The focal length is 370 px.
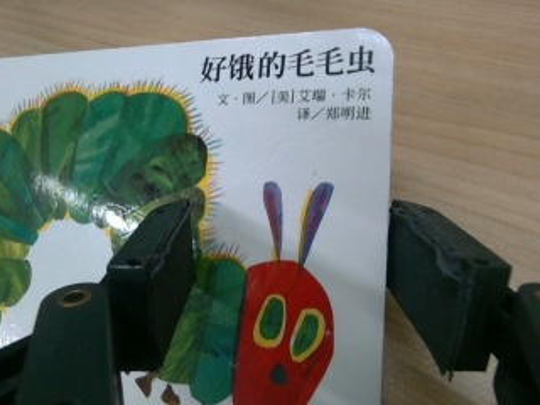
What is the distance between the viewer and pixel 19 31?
0.265 metres

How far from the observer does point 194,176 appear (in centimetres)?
9.4

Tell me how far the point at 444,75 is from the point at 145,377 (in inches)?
6.08

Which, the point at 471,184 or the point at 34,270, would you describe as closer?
the point at 34,270

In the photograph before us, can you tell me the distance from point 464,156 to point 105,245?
0.409ft

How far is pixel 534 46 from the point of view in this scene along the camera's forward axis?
0.486 feet

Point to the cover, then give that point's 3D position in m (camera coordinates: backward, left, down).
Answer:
(156, 127), at (-0.098, 0.031, -0.020)

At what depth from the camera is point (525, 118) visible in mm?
135

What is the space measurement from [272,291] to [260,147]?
0.114 feet

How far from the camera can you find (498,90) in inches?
5.64

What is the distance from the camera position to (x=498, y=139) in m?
0.135

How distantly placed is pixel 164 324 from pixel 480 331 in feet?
0.193

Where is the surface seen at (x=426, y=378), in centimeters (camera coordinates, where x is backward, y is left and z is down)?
(-10.8, -4.5, 5.1)

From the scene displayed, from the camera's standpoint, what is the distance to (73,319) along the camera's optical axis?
0.057 m

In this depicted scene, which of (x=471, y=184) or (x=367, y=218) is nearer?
(x=367, y=218)

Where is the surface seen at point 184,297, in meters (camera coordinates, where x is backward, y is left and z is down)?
(-0.085, 0.020, 0.022)

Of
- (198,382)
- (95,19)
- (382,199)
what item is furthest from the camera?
(95,19)

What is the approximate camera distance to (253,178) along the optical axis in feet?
0.297
